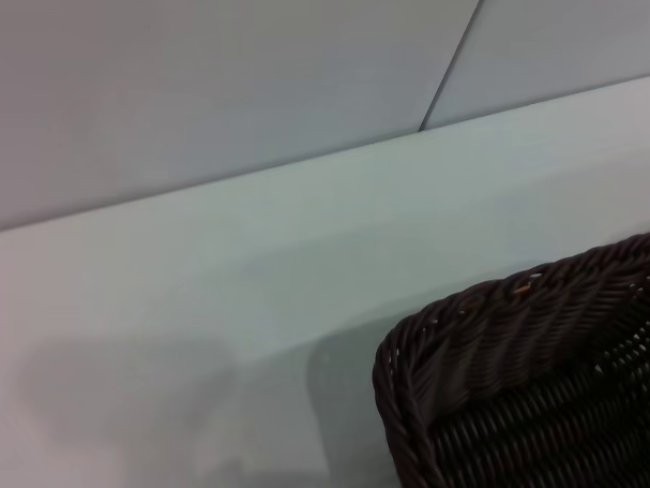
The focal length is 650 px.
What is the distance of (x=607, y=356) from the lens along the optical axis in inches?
15.49

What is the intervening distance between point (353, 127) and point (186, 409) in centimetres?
21.4

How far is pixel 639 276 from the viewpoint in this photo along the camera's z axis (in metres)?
0.345

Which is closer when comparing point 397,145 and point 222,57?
point 222,57

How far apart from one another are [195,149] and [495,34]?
0.199 meters

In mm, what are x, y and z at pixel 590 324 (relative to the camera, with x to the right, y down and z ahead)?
(148, 45, 368)

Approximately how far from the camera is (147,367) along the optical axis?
13.83 inches

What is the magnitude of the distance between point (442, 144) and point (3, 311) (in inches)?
12.15

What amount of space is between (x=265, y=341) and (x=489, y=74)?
0.240 m

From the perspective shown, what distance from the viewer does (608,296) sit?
0.346m

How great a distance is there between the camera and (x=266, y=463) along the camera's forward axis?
33.5 centimetres

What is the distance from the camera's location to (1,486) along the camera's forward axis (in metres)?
0.309

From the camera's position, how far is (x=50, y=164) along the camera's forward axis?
352 millimetres

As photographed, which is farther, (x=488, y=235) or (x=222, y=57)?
(x=488, y=235)

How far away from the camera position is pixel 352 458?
0.345 meters

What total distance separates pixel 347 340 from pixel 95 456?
147mm

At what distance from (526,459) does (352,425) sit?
0.094 meters

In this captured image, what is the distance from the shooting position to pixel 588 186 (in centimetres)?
48.2

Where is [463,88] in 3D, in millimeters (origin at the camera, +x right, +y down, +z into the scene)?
(95, -107, 455)

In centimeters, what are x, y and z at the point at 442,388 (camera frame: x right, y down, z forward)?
(6.0, 7.4, 33.2)
